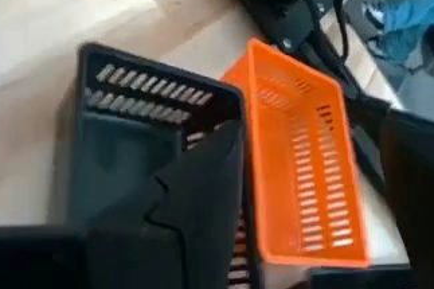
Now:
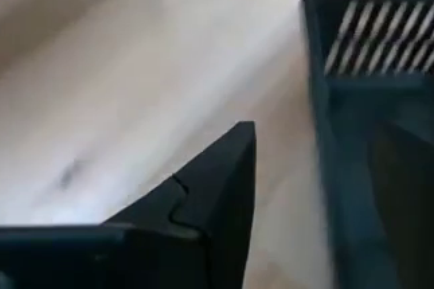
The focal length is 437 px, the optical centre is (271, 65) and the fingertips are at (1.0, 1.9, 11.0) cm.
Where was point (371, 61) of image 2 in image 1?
[113, 104]
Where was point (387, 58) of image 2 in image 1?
[125, 105]
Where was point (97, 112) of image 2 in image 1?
out of view
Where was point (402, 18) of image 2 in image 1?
[142, 81]
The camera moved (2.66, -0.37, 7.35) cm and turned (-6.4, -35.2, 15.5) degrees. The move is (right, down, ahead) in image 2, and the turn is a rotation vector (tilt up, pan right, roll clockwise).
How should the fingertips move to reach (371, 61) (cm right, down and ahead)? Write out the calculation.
Match in image 1: (113, 104)
Lens distortion: too large to triangulate
Depth by eye ~ 19.3 cm
Right of the camera = (x - centre x) * depth / focal length = (371 - 271) * 19.3 / 437 = 4.4 cm
Down from the camera = (y - centre y) * depth / focal length = (61 - 65) * 19.3 / 437 = -0.2 cm
Offset = (right, down, depth) - fingertips = (4.4, -0.2, 19.3) - (1.0, 1.9, 11.0) = (3.4, -2.1, 8.3) cm
Would closing now pinch that exact spot? no
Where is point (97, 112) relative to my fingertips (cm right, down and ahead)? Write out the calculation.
Match in image 1: out of view, so can't triangulate
Depth by eye ~ 18.0 cm
Right of the camera = (x - centre x) * depth / focal length = (97 - 271) * 18.0 / 437 = -7.2 cm
Down from the camera = (y - centre y) * depth / focal length = (112 - 65) * 18.0 / 437 = 1.9 cm
Offset = (right, down, depth) - fingertips = (-7.2, 1.9, 18.0) - (1.0, 1.9, 11.0) = (-8.2, 0.0, 7.0) cm
Would closing now pinch that exact spot? no
